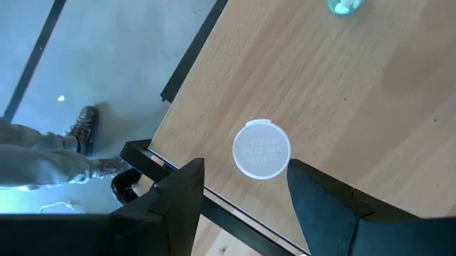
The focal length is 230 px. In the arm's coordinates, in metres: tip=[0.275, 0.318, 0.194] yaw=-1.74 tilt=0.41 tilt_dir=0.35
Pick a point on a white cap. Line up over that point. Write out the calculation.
White cap: pixel (261, 146)
Going straight down, the gripper lands at: (250, 170)
Offset right in the picture ~ 0.005 m
Offset up in the picture ~ 0.011 m
Picture right, in the arm's axes = (cos(yaw), sin(yaw)) = (cos(-1.74), sin(-1.74)) = (-0.168, -0.986)
Picture up, in the arm's axes = (-sin(yaw), cos(yaw)) = (0.986, -0.168)
Move = offset right * picture right + offset up * picture up = 0.005 * (-0.168, -0.986) + 0.011 * (0.986, -0.168) = (0.010, -0.007) m
New position = tip + move = (0.275, 0.318) + (0.010, -0.007) = (0.285, 0.311) m
Length of the move = sqrt(0.010**2 + (-0.007)**2) = 0.012 m
Lined up already (within 0.02 m)? 0.012 < 0.02, so yes
